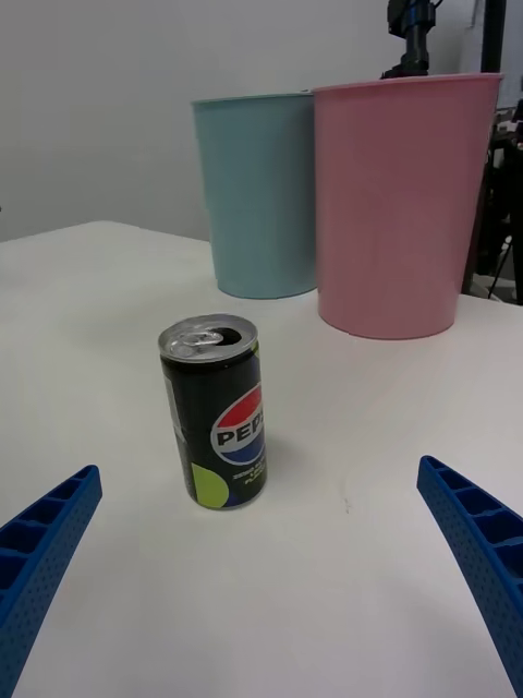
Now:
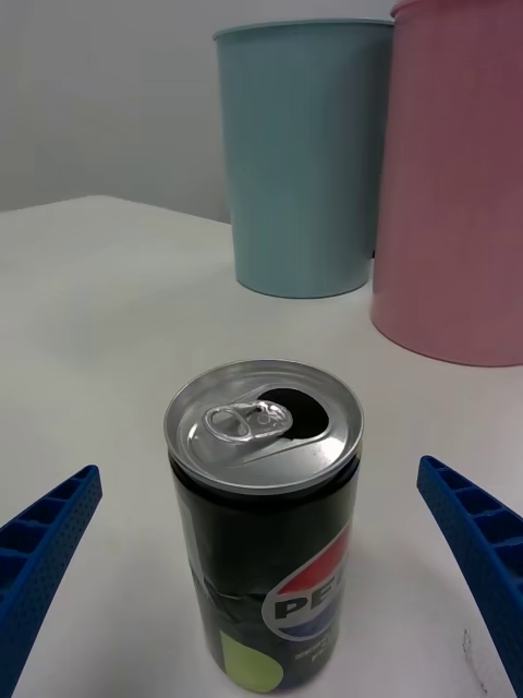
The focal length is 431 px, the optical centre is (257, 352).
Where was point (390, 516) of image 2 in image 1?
[308, 428]
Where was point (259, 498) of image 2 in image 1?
[203, 366]
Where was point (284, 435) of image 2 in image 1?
[218, 344]
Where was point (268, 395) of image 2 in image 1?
[212, 330]
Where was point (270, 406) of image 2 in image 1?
[213, 333]
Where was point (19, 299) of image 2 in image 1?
[42, 306]
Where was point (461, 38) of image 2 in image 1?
[350, 118]
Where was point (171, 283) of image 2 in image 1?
[164, 290]
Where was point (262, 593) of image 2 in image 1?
[209, 427]
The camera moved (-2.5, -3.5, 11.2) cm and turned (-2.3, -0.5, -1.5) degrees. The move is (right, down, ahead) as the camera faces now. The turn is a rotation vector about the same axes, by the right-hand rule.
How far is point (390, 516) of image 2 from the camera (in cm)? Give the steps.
Same point in image 1: (308, 428)
Lens distortion: small
Without the rotation = (308, 428) rotated by (2.3, 0.5, 1.5) degrees = (310, 412)
Disparity in y = 412 − 516 = -104 px
Pixels from centre = 412 − 352 = 60 px
Depth = (focal length × move down − pixels from centre × move ahead) ÷ disparity = (431 × (-3.5) − 60 × 11.2) ÷ (-104) = (-1508.5 − 672) ÷ (-104) = -2180.5 ÷ (-104) = 21.0 cm
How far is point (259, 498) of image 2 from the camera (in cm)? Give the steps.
Same point in image 1: (203, 366)
Lens distortion: small
Without the rotation = (203, 366) rotated by (2.3, 0.5, 1.5) degrees = (207, 347)
Disparity in y = 347 − 498 = -151 px
Pixels from centre = 347 − 352 = -5 px
Depth = (focal length × move down − pixels from centre × move ahead) ÷ disparity = (431 × (-3.5) − (-5) × 11.2) ÷ (-151) = (-1508.5 − (-56)) ÷ (-151) = -1452.5 ÷ (-151) = 9.6 cm
